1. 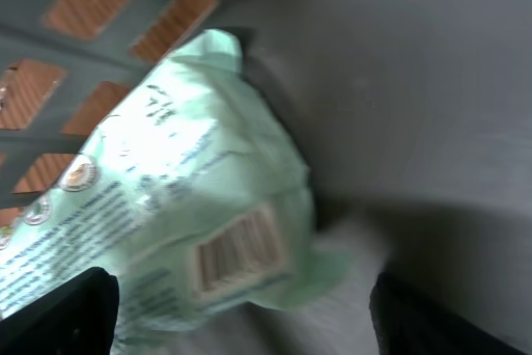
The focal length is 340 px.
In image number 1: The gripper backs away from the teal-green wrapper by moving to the right.
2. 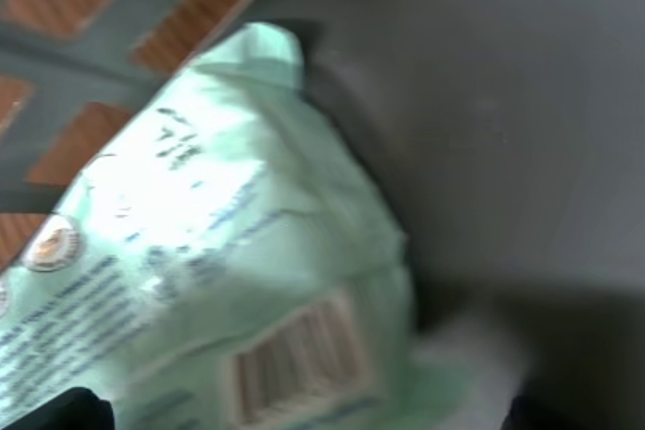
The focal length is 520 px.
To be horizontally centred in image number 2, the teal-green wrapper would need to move right.
